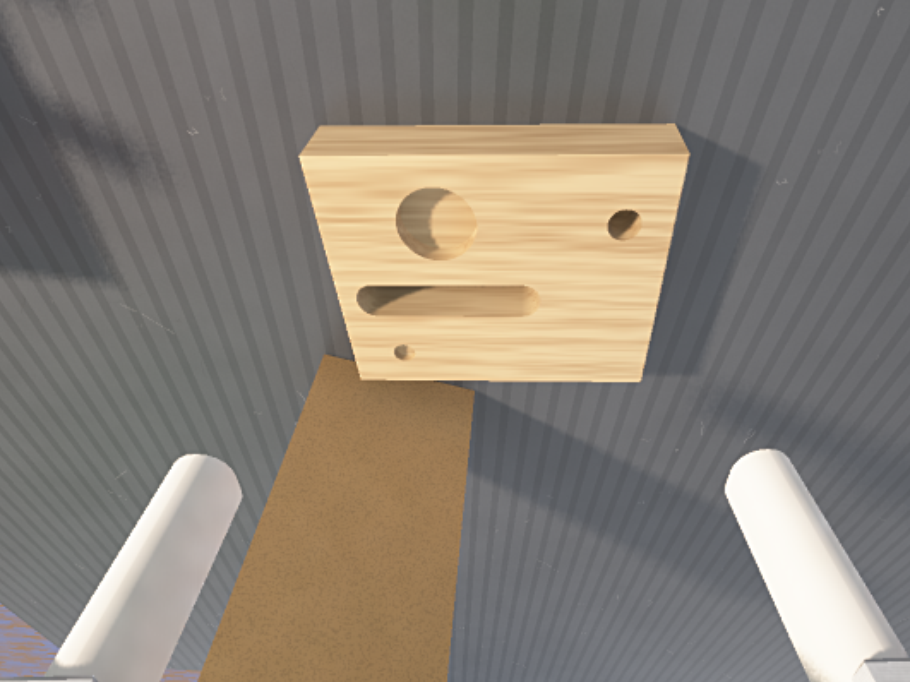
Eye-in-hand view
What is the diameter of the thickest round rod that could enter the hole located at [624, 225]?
~1.1 centimeters.
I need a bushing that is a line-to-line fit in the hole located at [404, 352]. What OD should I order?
~0.8 centimeters.
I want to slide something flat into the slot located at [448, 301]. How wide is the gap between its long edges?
~1.4 centimeters.
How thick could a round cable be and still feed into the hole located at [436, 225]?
~2.6 centimeters.
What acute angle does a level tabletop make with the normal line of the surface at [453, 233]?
~89 degrees.
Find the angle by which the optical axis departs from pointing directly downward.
~41 degrees.
